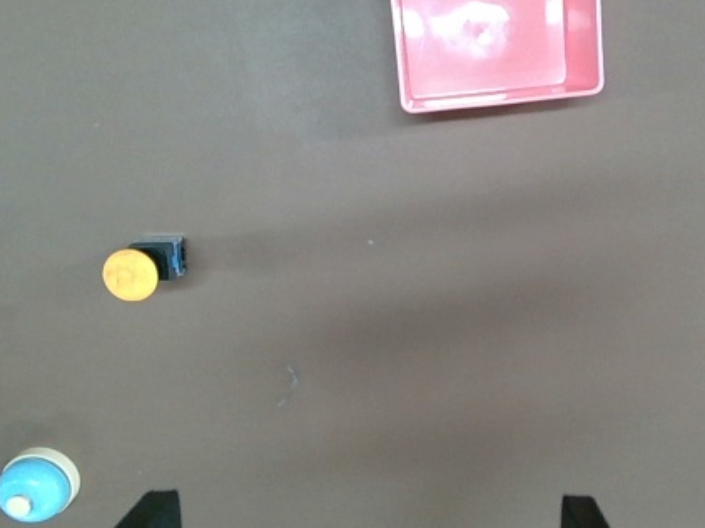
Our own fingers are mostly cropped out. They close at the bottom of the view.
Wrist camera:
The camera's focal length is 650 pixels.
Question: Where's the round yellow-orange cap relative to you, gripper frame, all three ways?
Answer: Shift 193 millimetres to the left, 24 millimetres up and 307 millimetres forward.

